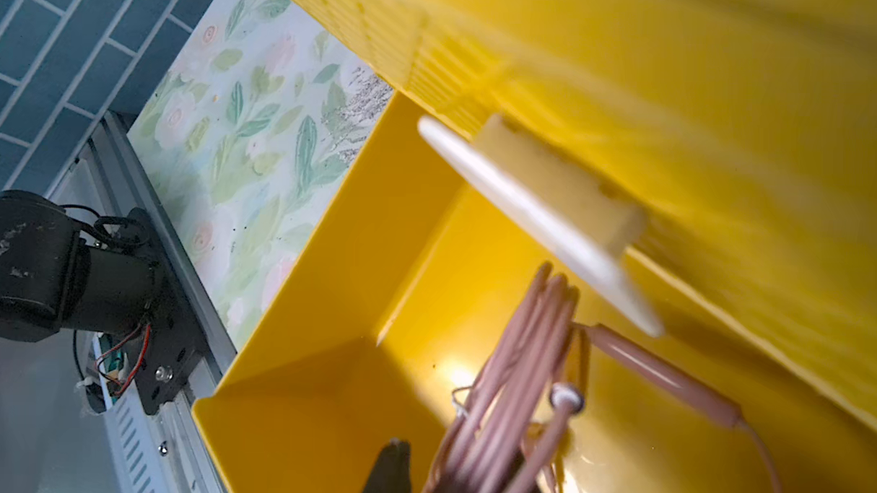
### Would a 8 cm advance of the TCP along its approach vector fall short of the pulled-out yellow plastic drawer at 382,323?
Yes

### distance left right from fingers to the pulled-out yellow plastic drawer at 382,323 in cm? Leave out the unit. Count right as positive.
-2.5

